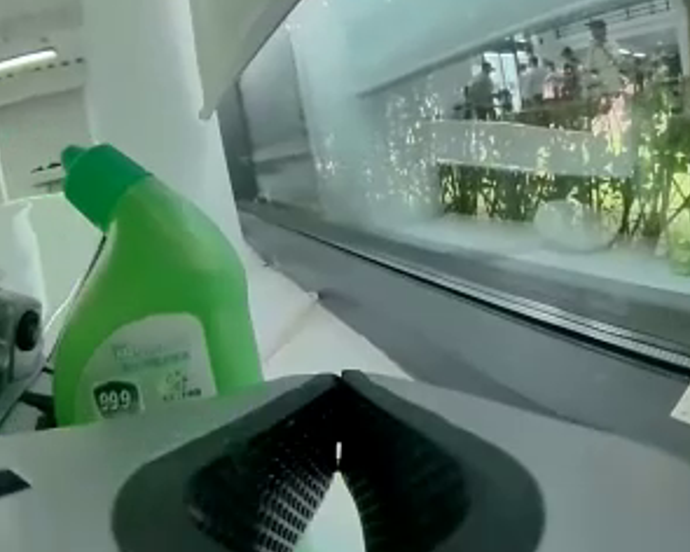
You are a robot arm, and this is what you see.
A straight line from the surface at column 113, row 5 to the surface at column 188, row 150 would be 31.0 centimeters long.
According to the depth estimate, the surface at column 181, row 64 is 52.8 centimeters from the camera.
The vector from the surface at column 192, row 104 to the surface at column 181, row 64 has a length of 7.8 centimeters.
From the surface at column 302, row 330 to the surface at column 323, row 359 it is 7.2 centimeters.
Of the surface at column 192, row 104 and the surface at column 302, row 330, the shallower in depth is the surface at column 302, row 330.
